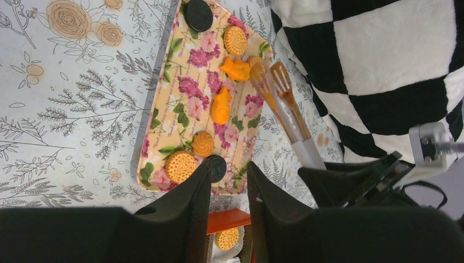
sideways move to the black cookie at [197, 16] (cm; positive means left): 5.1
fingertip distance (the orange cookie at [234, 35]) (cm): 30.7
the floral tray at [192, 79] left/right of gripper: left
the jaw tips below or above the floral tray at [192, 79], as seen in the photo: below
